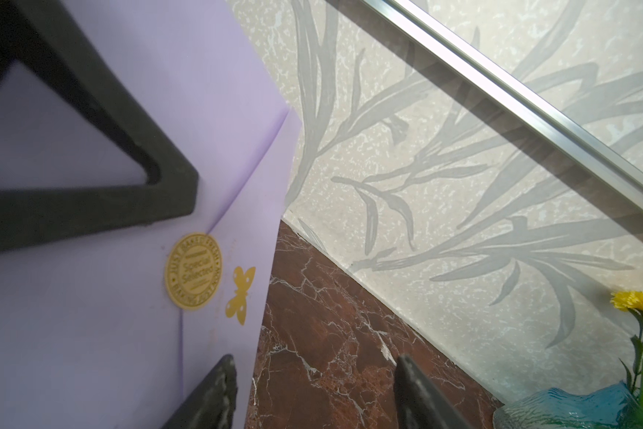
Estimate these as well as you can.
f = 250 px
From the end effector fingertips to the gold seal it is 2.2 in.
